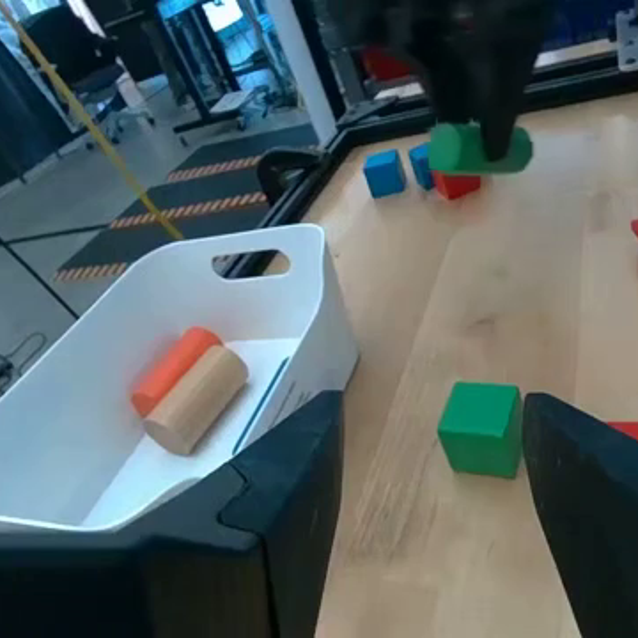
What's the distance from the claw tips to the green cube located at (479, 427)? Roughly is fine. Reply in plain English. 5 inches.
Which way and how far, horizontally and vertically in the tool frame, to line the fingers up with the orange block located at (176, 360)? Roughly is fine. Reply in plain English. Aligning the claw with the orange block located at (176, 360) in the gripper's own frame takes 5 inches left and 3 inches down.
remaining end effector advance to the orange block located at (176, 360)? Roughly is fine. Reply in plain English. Roughly 9 inches.
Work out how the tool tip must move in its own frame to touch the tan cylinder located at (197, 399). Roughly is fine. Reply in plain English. Move the gripper 5 inches left, 4 inches down and 8 inches forward.
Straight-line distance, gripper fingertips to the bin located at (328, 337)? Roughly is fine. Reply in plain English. Approximately 8 inches.
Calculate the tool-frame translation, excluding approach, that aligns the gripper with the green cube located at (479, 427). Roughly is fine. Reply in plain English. In the end effector's frame, pointing the fingers straight at the green cube located at (479, 427) calls for a shift of 1 inch right and 3 inches down.
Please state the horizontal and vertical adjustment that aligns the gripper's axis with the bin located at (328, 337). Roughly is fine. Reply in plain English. To line the gripper up with the bin located at (328, 337) in its own frame, it should move 2 inches left and 2 inches down.
